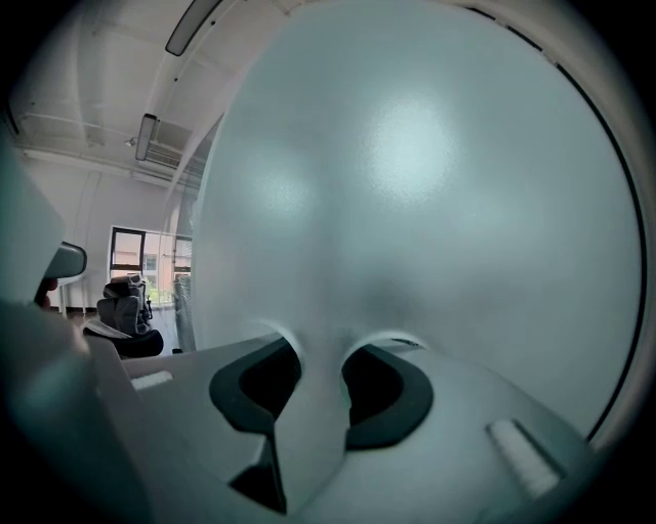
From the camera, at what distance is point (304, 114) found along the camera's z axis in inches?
4.20

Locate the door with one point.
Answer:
(431, 184)
